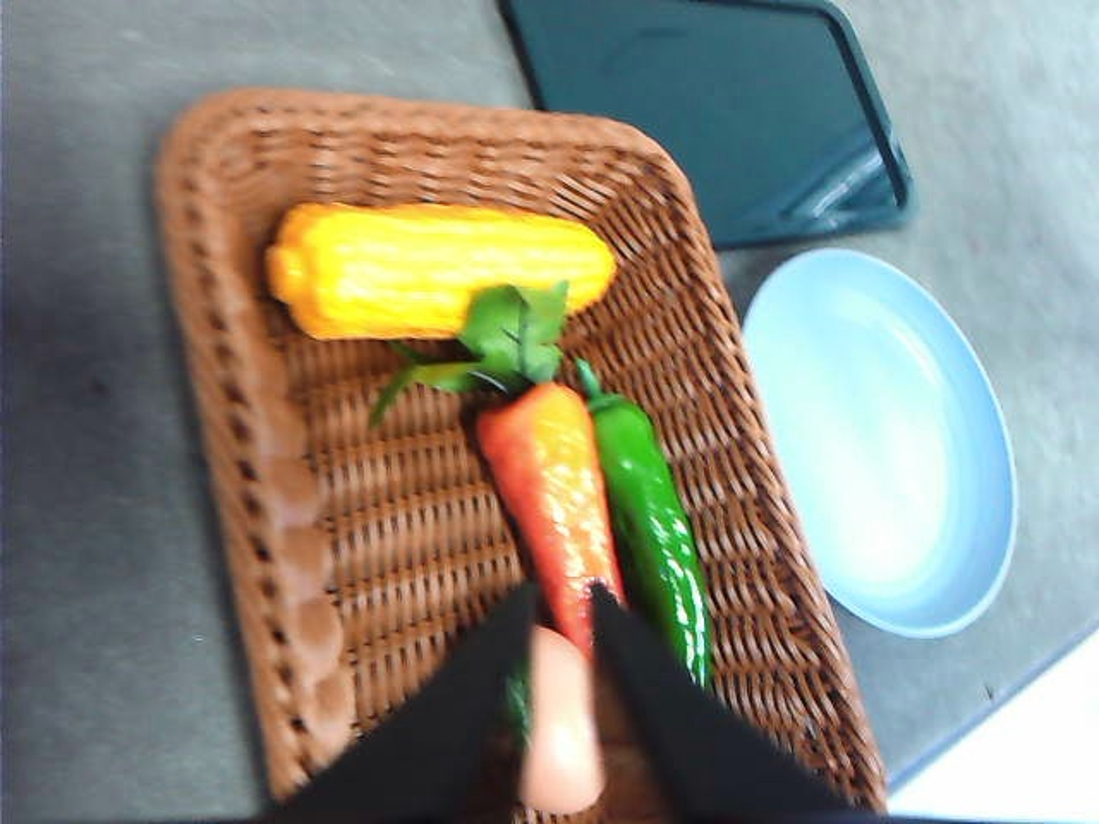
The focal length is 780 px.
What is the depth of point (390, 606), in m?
0.266
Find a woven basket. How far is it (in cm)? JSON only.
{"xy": [371, 548], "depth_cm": 26.8}
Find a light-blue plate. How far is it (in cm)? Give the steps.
Position in the image: (883, 411)
Opposite edges: (827, 249), (957, 631)
Size in the image = sqrt((957 - 827)**2 + (631 - 249)**2) = 404 px
Physical size ~ 20.8 cm
Distance = focal length * physical size / size in the image = 780 * 20.8 / 404 = 40.2 cm
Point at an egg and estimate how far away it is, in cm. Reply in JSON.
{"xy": [562, 780], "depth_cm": 23.8}
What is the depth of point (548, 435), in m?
0.270
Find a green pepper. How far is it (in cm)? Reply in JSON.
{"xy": [661, 570], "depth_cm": 29.3}
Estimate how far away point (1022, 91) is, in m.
0.655
